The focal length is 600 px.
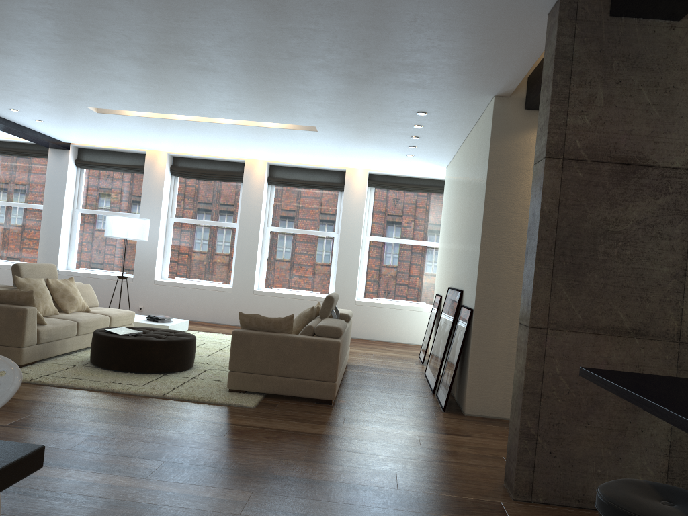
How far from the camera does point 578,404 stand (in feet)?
11.4

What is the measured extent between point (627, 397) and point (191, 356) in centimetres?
494

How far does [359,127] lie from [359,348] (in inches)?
143

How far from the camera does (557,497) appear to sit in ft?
11.4

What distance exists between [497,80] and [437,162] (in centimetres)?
401

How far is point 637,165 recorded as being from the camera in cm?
349

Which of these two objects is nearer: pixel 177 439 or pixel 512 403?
pixel 512 403

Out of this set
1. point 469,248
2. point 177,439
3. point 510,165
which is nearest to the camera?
point 177,439

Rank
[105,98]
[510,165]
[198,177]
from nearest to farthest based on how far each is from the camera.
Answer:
1. [510,165]
2. [105,98]
3. [198,177]

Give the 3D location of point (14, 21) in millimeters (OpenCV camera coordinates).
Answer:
(-2686, -1930, 4856)

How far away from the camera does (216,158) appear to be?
10.9m

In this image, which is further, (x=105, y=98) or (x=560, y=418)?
(x=105, y=98)

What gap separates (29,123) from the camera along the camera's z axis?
925 centimetres

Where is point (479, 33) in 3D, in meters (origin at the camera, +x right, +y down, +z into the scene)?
(0.95, -1.58, 4.19)

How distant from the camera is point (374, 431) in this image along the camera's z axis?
471cm

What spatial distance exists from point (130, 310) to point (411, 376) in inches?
233

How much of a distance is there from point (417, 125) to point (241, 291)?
16.8ft

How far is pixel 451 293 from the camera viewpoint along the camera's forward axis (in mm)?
7114

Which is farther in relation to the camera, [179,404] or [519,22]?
[179,404]

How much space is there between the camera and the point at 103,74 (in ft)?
20.1

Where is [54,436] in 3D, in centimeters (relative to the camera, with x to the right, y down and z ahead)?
(-186, 115, 383)

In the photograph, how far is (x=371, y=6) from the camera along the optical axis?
3933 millimetres

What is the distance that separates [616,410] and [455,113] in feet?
12.4
